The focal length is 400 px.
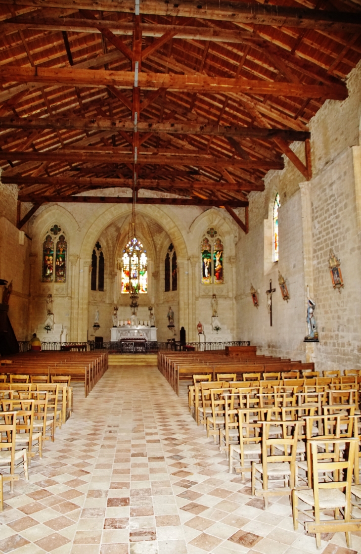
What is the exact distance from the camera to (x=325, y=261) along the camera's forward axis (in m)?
11.5

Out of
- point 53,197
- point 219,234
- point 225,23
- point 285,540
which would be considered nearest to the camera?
point 285,540

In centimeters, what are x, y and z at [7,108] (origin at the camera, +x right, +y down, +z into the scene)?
(-522, -507, 1217)

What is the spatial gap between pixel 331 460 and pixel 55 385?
4344 mm

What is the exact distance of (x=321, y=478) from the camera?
14.8ft

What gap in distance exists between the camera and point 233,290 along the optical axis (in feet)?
78.1

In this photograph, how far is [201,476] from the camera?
473 centimetres

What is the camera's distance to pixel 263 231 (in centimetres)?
1758

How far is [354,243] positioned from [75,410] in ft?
24.8

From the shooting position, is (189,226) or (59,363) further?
(189,226)

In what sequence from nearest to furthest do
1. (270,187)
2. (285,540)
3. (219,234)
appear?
(285,540) → (270,187) → (219,234)

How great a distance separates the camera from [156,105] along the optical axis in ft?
51.0

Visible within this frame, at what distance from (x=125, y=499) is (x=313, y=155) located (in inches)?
444

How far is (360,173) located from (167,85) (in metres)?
5.14

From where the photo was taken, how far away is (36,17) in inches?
364

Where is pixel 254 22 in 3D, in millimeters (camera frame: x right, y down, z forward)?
(1520, -5231, 8312)

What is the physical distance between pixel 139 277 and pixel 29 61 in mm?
18387

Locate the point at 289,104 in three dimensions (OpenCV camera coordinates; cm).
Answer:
(328, -518, 1216)

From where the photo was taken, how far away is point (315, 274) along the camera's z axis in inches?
477

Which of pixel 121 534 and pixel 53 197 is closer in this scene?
pixel 121 534

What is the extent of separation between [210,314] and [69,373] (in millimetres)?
14303

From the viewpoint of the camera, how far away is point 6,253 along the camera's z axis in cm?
1820

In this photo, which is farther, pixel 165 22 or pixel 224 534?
pixel 165 22
